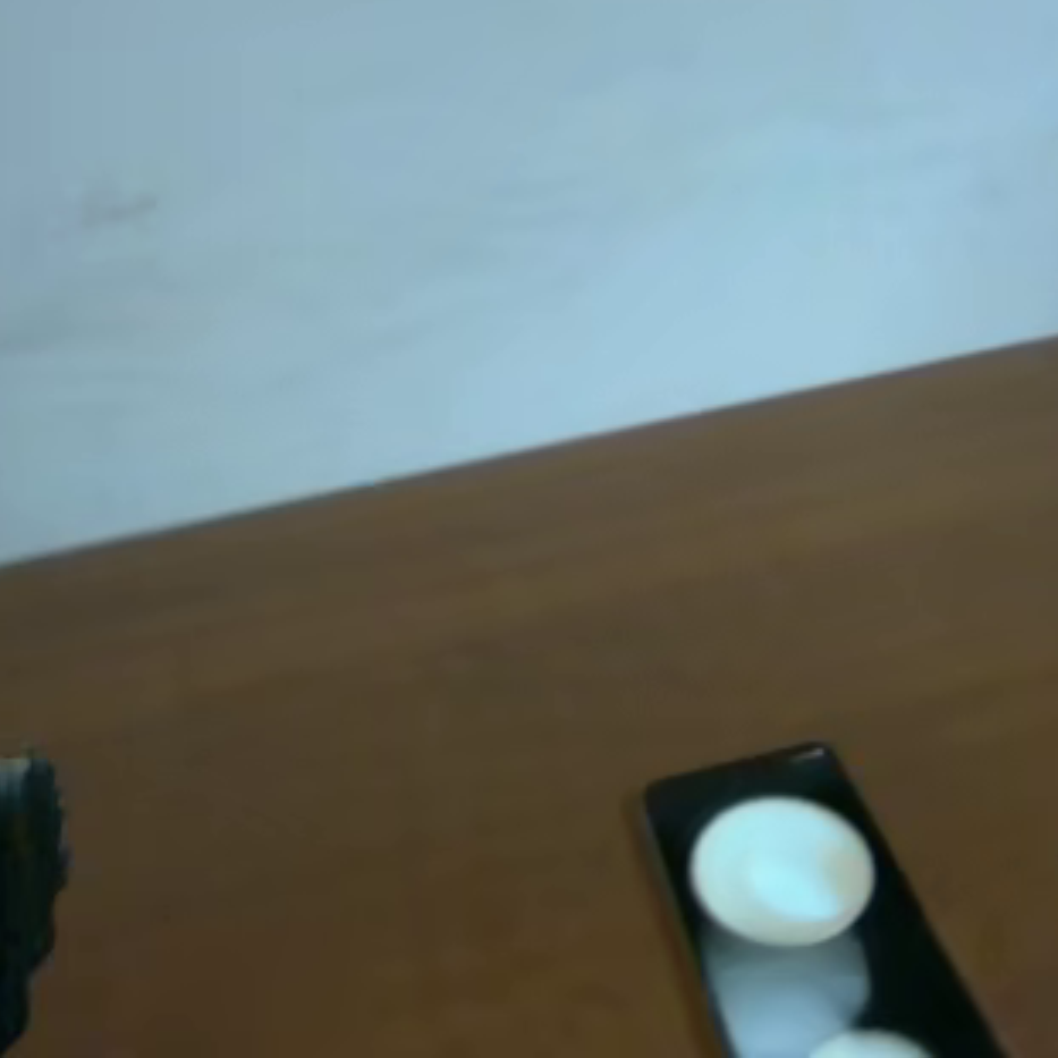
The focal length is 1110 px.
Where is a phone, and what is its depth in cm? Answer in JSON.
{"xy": [845, 995], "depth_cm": 31.2}
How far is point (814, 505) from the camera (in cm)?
54.1
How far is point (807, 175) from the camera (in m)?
0.582
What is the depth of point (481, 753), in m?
0.419
